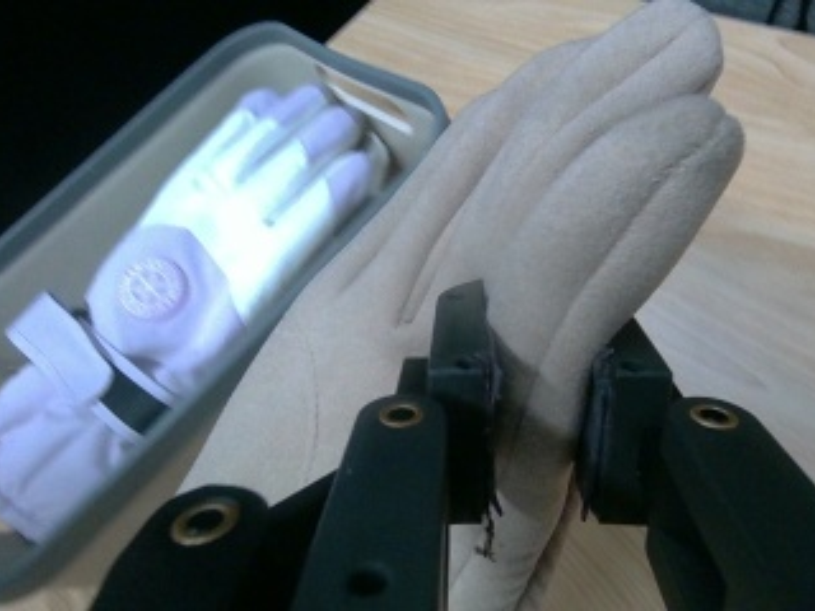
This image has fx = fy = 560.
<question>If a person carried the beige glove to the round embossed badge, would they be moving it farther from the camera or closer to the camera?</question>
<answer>farther</answer>
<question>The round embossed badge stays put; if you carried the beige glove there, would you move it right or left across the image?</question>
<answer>left</answer>
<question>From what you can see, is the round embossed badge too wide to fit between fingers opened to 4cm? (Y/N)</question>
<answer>N</answer>
